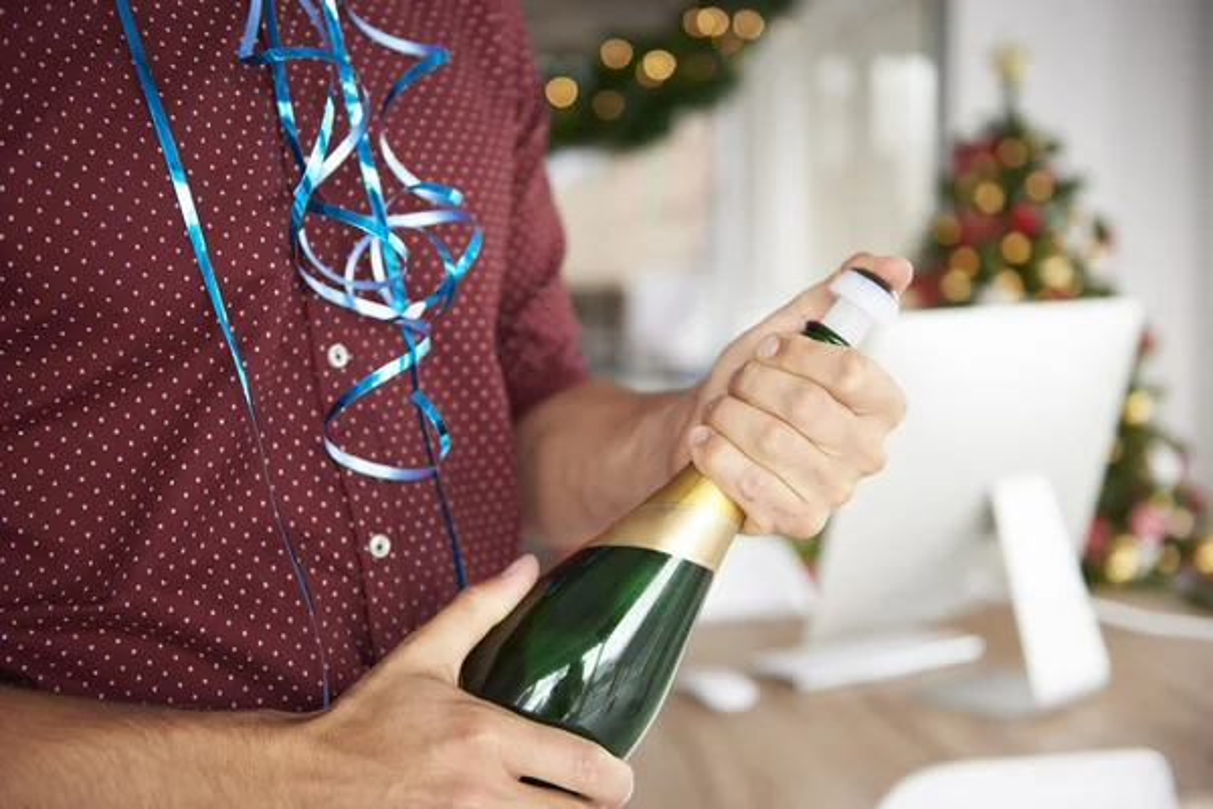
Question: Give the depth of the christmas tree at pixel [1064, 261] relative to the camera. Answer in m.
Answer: Around 2.569 m.

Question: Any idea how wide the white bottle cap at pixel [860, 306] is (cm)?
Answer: Around 3.2 cm.

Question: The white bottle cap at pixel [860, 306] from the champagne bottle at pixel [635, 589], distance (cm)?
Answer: Around 17.2 cm.

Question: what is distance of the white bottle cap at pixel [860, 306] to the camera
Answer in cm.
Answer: Around 76.4 cm.

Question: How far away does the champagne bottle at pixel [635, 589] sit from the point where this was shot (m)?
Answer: Around 0.808 m.

